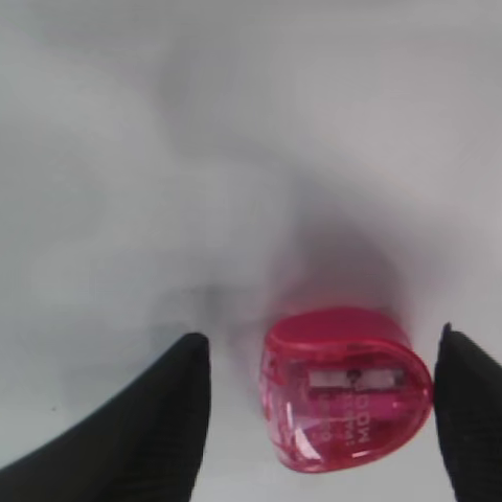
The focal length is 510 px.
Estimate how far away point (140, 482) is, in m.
0.076
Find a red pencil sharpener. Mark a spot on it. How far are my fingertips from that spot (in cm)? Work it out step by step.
Where the fingertips would meet: at (324, 368), depth ≈ 12.0 cm
Red pencil sharpener: at (347, 391), depth ≈ 11.8 cm
Ahead = object depth - fingertip depth = 11.8 - 12.0 = -0.2 cm
Right of the fingertips ≈ 0.5 cm
Down from the fingertips ≈ 0.4 cm
Straight-line distance = √(ahead² + right² + down²) = √((-0.2)² + 0.5² + 0.4²) = 0.7 cm
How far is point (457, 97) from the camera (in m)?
0.117
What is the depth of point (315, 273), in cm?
12.5
